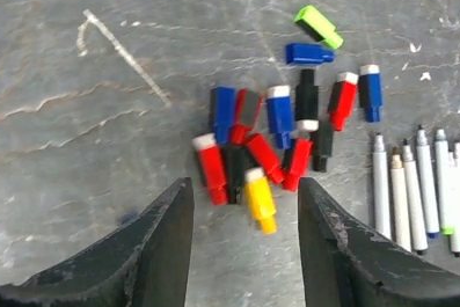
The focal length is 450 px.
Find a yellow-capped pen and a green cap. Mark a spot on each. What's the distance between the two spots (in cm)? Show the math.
Yellow-capped pen: at (258, 194), depth ~ 27.4 cm
Green cap: at (309, 20), depth ~ 29.8 cm
Difference in the image plane ~ 11.6 cm
Depth difference = 29.8 - 27.4 = 2.4 cm
Distance = sqrt(difference in the image plane**2 + depth difference**2) = sqrt(11.6**2 + 2.4**2) = 11.8 cm
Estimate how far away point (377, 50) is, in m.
0.337
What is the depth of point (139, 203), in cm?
25.4
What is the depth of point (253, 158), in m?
0.275
